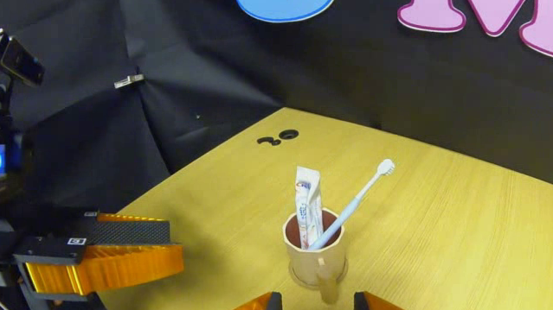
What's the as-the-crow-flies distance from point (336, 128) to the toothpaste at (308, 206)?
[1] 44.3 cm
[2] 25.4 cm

1

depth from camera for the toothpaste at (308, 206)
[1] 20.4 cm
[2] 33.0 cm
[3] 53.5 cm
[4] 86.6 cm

2

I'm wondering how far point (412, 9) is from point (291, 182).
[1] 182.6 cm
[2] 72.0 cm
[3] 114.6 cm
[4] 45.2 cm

4

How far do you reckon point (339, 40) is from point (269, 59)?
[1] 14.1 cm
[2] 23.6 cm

2

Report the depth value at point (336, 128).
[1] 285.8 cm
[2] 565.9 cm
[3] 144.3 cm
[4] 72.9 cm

4

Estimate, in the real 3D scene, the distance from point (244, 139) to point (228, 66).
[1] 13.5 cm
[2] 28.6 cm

2

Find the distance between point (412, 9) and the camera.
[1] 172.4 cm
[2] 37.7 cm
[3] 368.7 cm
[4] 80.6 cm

2

